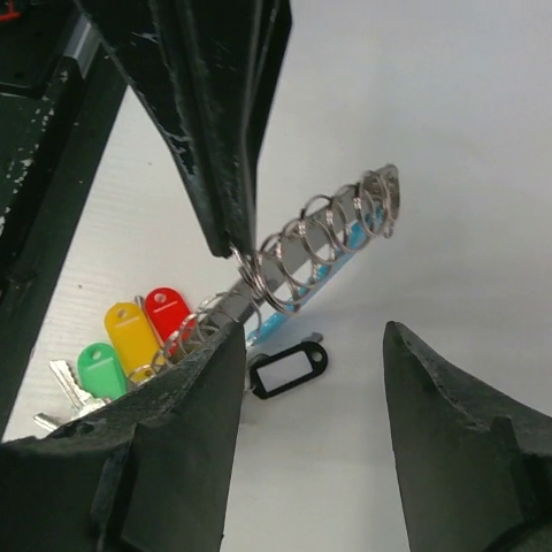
Query: In the frame, is the green tag @ (100, 368) right or left of the jaws?
Result: Left
Query: Need to move the gripper toward the orange-yellow tagged key — which way sideways should it go?
Result: Left
Query: From the camera's view, does the red tag @ (167, 309) sit left or right of the gripper?
Result: Left
